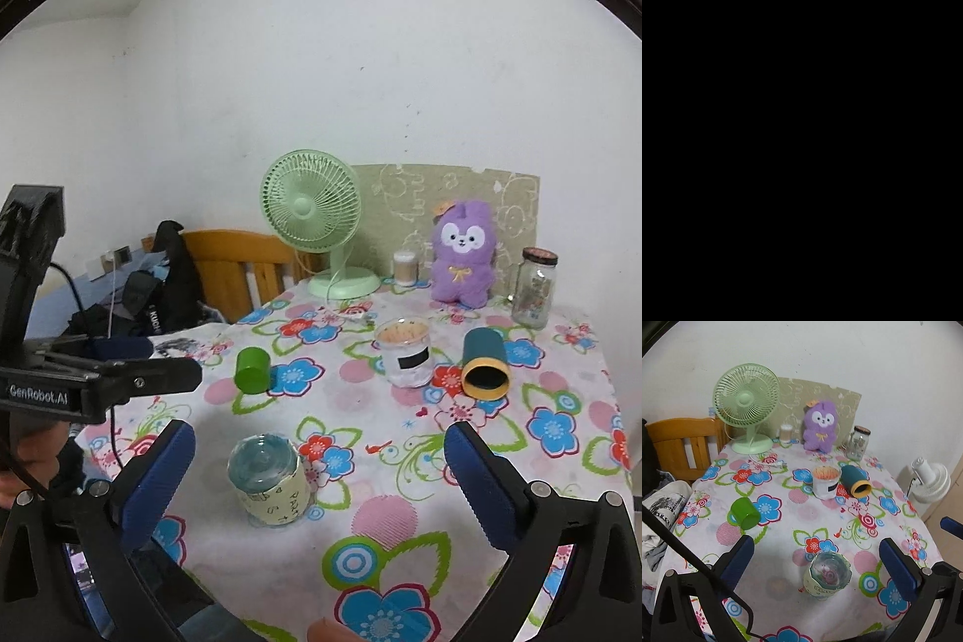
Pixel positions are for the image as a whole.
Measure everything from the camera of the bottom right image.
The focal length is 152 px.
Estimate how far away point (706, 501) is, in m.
0.31
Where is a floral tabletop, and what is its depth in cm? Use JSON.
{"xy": [789, 513], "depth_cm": 34.9}
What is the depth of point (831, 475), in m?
0.38
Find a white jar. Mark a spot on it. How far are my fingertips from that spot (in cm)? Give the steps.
Where the fingertips would meet: at (815, 533), depth: about 13.1 cm
White jar: at (825, 481), depth: about 35.8 cm
Ahead = object depth - fingertip depth = 35.8 - 13.1 = 22.7 cm
Right of the fingertips: about 2.5 cm
Down from the fingertips: about -6.2 cm
Distance = sqrt(ahead^2 + right^2 + down^2) = sqrt(22.7^2 + 2.5^2 + (-6.2)^2) = 23.7 cm
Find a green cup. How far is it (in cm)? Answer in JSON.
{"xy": [745, 515], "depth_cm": 26.4}
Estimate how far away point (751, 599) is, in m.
0.19
